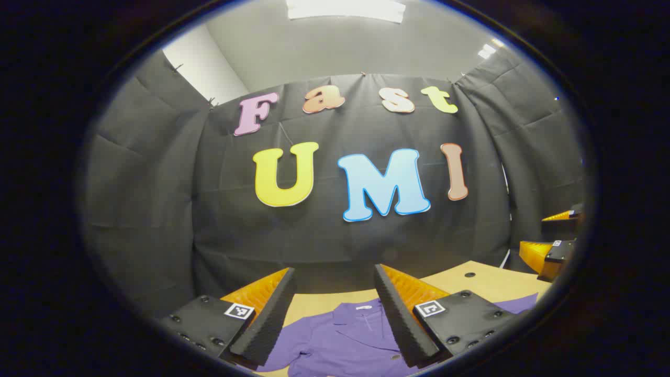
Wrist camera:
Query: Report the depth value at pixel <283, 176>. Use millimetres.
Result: It's about 804 millimetres away.
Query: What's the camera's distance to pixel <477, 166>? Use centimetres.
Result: The depth is 65.5 centimetres.
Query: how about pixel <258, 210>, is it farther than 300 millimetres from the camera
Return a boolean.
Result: True
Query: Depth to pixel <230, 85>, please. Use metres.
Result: 1.944 metres, roughly.
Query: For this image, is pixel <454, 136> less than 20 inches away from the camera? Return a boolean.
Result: False
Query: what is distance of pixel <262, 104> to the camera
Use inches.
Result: Close to 39.2 inches.
